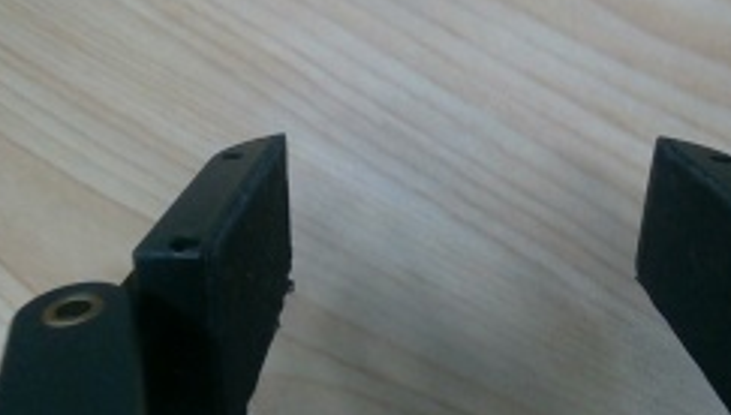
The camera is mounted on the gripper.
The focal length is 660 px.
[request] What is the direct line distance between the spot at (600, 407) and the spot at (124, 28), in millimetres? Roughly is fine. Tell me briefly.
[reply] I get 132 millimetres.
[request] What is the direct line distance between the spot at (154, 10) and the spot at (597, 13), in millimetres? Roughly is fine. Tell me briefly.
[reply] I get 107 millimetres.
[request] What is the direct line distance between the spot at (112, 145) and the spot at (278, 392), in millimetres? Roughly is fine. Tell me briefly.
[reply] I get 64 millimetres.
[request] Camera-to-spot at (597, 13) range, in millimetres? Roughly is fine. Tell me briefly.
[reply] Depth: 150 millimetres.
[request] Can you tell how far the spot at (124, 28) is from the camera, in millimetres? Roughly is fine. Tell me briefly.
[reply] Its depth is about 156 millimetres.
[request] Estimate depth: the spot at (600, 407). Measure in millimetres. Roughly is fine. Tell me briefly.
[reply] Somewhere near 112 millimetres.
